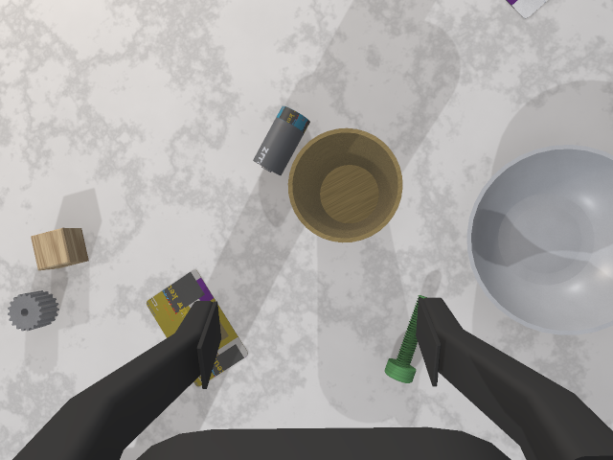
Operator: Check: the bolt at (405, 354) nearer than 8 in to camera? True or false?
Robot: False
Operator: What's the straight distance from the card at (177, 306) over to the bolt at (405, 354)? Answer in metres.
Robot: My estimate is 0.194 m.
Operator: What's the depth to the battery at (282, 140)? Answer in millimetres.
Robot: Somewhere near 387 mm.
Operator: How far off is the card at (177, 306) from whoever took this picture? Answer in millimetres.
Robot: The depth is 422 mm.
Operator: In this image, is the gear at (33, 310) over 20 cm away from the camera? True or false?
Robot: True
